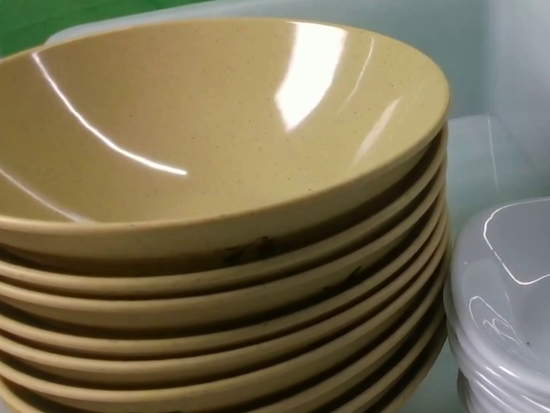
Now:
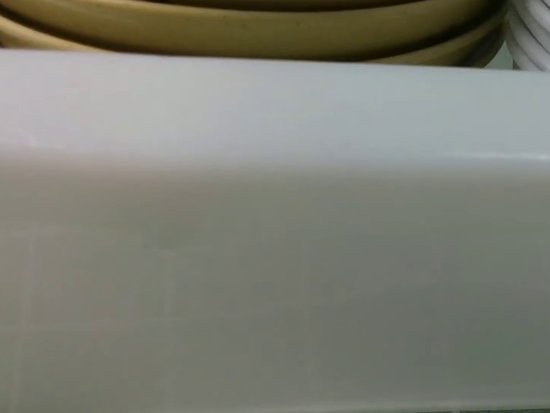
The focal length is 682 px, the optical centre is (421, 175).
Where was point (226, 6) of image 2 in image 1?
[227, 411]
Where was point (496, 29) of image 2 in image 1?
[438, 327]
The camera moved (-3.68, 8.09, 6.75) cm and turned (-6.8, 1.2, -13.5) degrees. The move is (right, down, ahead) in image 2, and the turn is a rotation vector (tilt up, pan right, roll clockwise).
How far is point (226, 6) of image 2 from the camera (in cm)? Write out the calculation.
In image 1: (227, 411)
Lens distortion: small
Corrected for the turn = (227, 411) rotated by (6.8, -1.2, 13.5) degrees = (178, 274)
Shift in y = 274 − 6 = 268 px
Pixels from centre = 274 − 175 = 99 px
Depth = (focal length × move down − pixels from centre × move ahead) / shift = (682 × 8.09 − 99 × 6.75) / 268 = (5517.38 − 668.25) / 268 = 4849.13 / 268 = 18.1 cm
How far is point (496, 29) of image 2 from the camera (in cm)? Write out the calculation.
In image 1: (438, 327)
Lens distortion: small
Corrected for the turn = (438, 327) rotated by (6.8, -1.2, 13.5) degrees = (398, 243)
Shift in y = 243 − 29 = 214 px
Pixels from centre = 243 − 175 = 68 px
Depth = (focal length × move down − pixels from centre × move ahead) / shift = (682 × 8.09 − 68 × 6.75) / 214 = (5517.38 − 459) / 214 = 5058.38 / 214 = 23.6 cm
